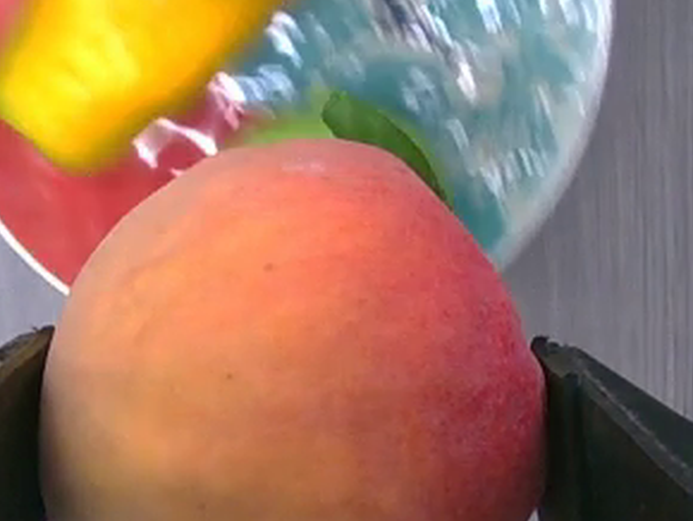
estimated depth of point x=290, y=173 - 0.124 m.
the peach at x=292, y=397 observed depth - 0.108 m.
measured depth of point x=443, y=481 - 0.112 m.
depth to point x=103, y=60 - 0.250 m.
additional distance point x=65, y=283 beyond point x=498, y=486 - 0.184 m.
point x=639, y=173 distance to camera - 0.327 m.
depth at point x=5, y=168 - 0.296 m.
